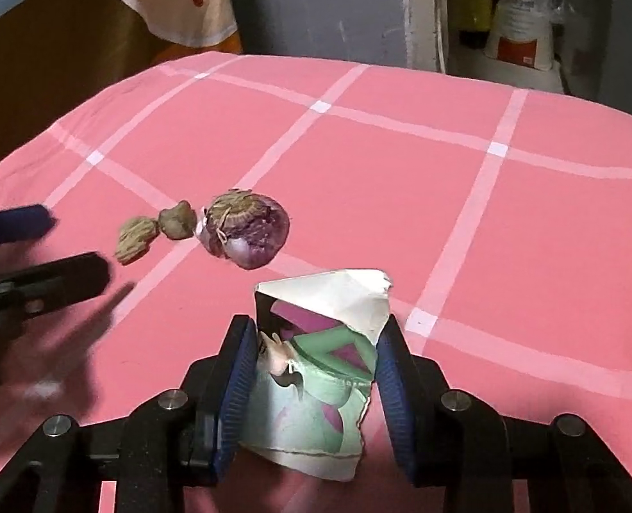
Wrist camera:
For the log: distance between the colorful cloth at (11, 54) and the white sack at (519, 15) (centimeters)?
141.4 cm.
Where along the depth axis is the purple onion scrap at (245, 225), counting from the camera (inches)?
6.2 in.
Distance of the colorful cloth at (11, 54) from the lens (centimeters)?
22.8 cm.
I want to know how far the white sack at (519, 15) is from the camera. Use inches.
40.6 in.
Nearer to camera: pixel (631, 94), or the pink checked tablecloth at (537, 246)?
The pink checked tablecloth at (537, 246).
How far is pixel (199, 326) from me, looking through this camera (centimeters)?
14.2 cm.
